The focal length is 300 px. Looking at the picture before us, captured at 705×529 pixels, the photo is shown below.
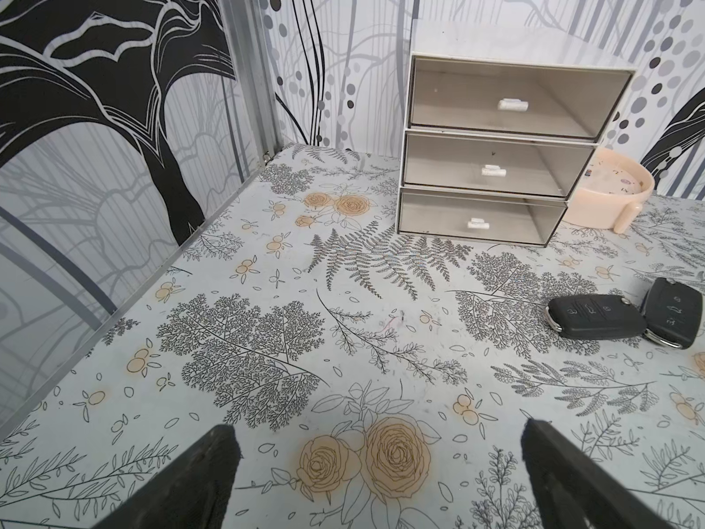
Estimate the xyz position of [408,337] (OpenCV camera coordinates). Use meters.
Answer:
(0.044, 0.052, 0.223)

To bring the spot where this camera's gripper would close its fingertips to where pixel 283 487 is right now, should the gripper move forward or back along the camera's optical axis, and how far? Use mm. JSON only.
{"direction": "forward", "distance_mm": 68}

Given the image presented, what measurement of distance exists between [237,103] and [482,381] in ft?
1.428

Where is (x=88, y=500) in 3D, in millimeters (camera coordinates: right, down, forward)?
(-135, 114, 163)

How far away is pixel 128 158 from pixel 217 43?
0.594ft

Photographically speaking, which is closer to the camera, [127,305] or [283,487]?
[283,487]

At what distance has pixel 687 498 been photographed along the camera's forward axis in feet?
0.485

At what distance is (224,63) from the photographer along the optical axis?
390 millimetres

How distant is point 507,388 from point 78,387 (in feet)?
0.923

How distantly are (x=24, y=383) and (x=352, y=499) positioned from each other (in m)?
0.266

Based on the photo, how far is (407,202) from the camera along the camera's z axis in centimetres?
27.8

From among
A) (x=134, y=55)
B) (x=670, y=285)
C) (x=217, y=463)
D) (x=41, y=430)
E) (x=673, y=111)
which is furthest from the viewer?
(x=673, y=111)

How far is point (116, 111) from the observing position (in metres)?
0.276

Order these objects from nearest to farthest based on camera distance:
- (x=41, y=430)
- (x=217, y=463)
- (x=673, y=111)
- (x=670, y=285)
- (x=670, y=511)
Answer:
(x=217, y=463), (x=670, y=511), (x=41, y=430), (x=670, y=285), (x=673, y=111)

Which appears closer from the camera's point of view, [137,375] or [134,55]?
[137,375]

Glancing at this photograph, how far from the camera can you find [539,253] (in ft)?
0.926

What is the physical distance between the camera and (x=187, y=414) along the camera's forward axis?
0.624 ft

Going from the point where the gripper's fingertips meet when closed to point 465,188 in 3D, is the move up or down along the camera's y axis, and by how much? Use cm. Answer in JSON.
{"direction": "up", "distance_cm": 11.4}

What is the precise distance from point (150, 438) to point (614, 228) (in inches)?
17.14

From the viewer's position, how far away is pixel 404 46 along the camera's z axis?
364mm

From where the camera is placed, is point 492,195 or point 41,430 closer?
point 41,430

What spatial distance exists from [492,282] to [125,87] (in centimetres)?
36.3

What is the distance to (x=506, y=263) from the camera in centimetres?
27.4

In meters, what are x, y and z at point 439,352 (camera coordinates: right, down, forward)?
(0.065, 0.061, 0.213)

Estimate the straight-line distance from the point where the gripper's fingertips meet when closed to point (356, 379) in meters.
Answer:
0.110

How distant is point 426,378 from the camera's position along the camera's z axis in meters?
0.200

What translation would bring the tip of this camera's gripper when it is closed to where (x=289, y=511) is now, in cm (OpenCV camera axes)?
(-4.0, 6.8, 6.0)
